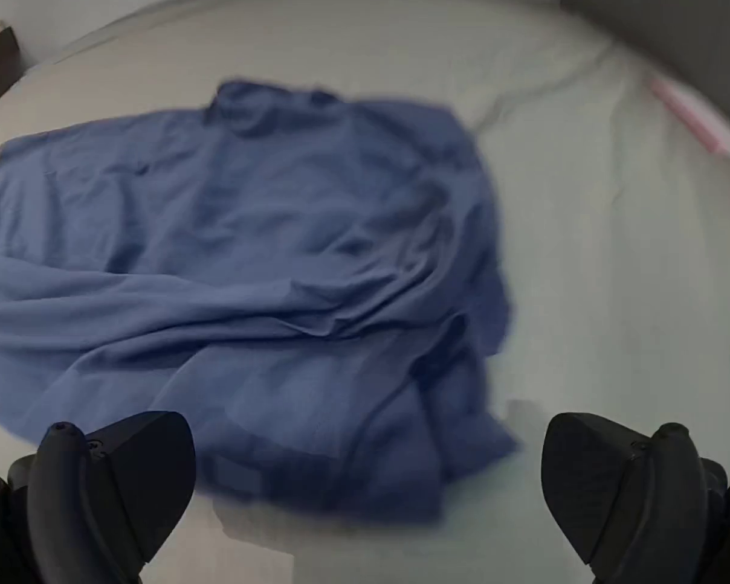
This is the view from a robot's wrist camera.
Of the two, the spot at pixel (497, 393) and the spot at pixel (665, 166), which is closest to the camera?
Pretty sure it's the spot at pixel (497, 393).
Depth to the spot at pixel (658, 372), please. Report lengths in mm.
That's 131 millimetres.
Give me the range from the camera to the spot at pixel (403, 27). Report lengths in mm.
Somewhere near 349 millimetres.
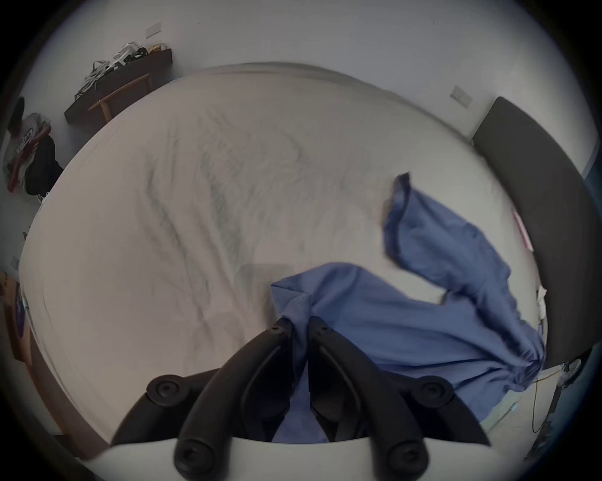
Of the two, the spot at pixel (178, 341) and the spot at pixel (439, 226), which is closest to the camera?
Pretty sure it's the spot at pixel (178, 341).
Depth to the spot at pixel (215, 239), please. Report lengths in mm.
That's 162 millimetres.
Give me the range from the camera to the spot at pixel (254, 267). Report lengths in mm.
Somewhere near 155 millimetres.
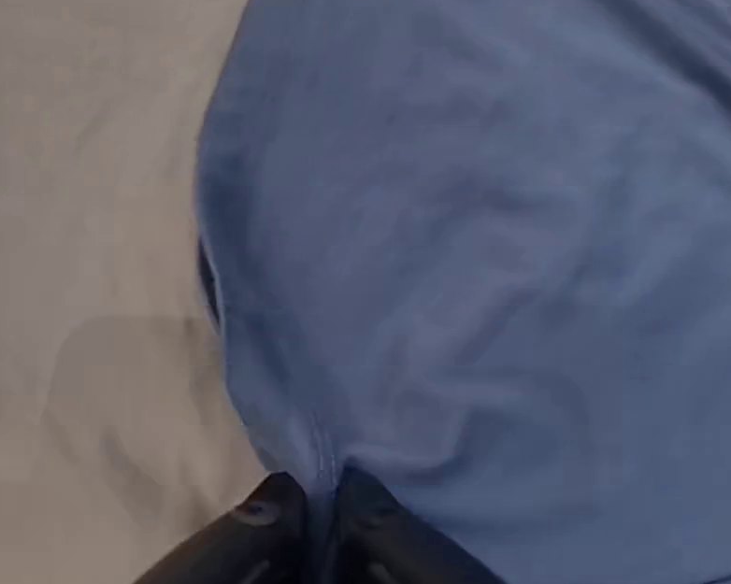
Of the two, the spot at pixel (72, 311) and the spot at pixel (334, 34), which is closest to the camera?
Pretty sure it's the spot at pixel (72, 311).
Depth to the spot at pixel (65, 157), please. Report lengths in mm.
That's 135 millimetres.
Give me the range from the camera to the spot at pixel (22, 180). Report lengths in mm.
Somewhere near 128 millimetres.
